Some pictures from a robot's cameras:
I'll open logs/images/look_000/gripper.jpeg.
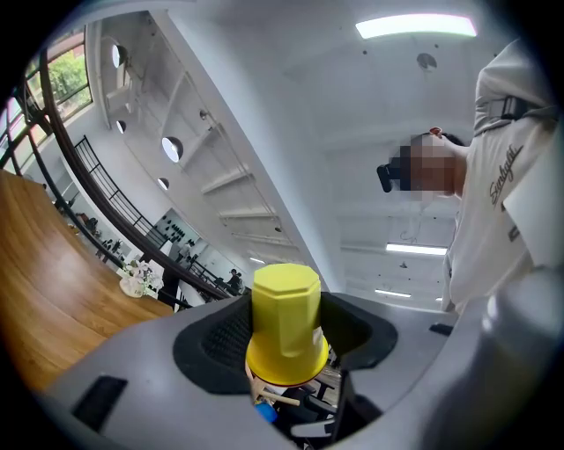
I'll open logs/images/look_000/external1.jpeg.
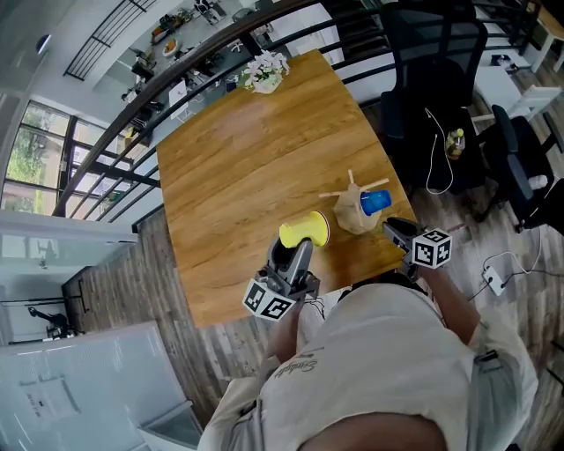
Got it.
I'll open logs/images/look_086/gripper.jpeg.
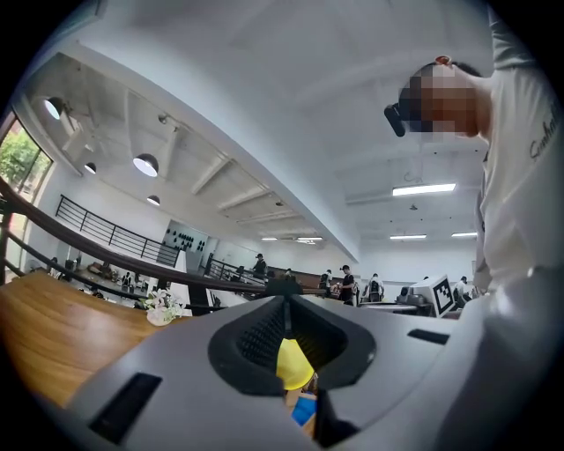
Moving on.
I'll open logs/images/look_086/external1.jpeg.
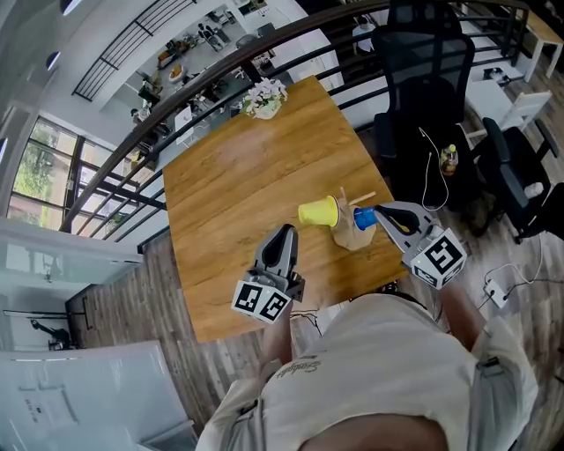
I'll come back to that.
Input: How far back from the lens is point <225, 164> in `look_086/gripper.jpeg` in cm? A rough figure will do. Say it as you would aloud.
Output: Three hundred fifty-nine centimetres.
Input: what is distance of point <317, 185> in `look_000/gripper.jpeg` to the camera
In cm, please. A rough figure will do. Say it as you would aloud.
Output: Two hundred thirty-nine centimetres.
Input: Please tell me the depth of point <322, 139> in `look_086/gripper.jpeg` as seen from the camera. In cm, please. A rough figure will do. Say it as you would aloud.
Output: Two hundred thirty-two centimetres.
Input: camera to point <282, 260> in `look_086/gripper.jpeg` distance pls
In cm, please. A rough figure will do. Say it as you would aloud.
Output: Six hundred fifty-eight centimetres.
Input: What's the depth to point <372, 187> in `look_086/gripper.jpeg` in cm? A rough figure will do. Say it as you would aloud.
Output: Two hundred ninety-seven centimetres.
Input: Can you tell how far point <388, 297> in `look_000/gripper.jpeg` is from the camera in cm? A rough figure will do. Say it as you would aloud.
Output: Four hundred twenty centimetres.
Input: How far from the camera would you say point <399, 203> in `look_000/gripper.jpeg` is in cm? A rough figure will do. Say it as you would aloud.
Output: Two hundred twenty-one centimetres.
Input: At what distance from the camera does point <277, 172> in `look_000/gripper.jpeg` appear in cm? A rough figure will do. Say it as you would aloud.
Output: One hundred fifty centimetres.
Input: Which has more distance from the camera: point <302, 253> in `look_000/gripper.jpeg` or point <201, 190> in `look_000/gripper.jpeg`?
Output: Point <201, 190> in `look_000/gripper.jpeg`.
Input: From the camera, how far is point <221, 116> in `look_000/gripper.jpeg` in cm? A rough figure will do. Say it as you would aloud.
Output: One hundred centimetres.
